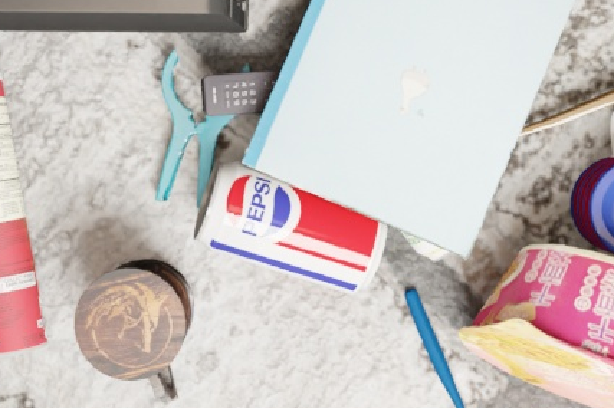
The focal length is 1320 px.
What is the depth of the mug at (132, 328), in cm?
98.4
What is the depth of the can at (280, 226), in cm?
98.5
